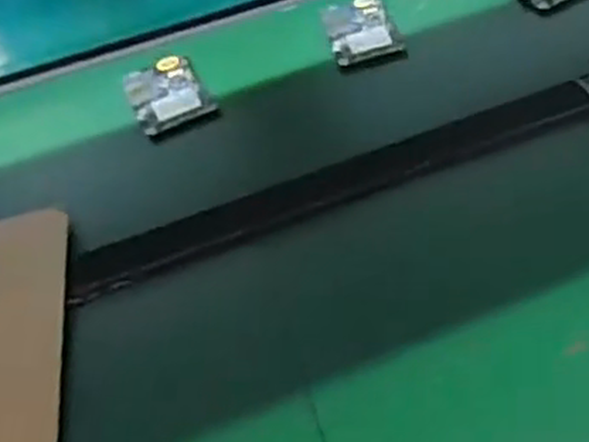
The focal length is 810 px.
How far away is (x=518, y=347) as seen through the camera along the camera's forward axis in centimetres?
49.3

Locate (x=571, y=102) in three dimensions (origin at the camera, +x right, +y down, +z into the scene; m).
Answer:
(0.233, -0.100, 0.654)

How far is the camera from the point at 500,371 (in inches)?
19.12

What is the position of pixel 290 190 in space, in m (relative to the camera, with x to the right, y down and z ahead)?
(0.002, -0.024, 0.659)

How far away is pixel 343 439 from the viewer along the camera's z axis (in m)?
0.482

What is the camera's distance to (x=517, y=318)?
0.507 metres

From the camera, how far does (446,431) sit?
18.45 inches

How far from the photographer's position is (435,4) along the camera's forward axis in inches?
32.00

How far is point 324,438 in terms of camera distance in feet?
1.595

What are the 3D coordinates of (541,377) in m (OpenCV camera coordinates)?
(0.151, 0.097, 0.478)

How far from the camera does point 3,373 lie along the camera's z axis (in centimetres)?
64.7

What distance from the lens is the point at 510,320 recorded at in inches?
19.95
